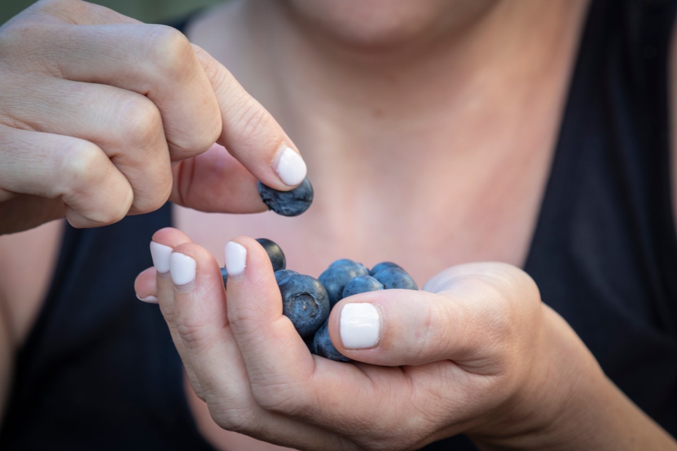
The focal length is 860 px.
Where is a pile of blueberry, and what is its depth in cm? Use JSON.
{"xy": [326, 293], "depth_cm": 24.1}
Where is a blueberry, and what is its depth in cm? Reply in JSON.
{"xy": [304, 303], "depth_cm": 23.2}
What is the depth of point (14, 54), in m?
0.23
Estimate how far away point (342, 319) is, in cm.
20.9
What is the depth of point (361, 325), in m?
0.21
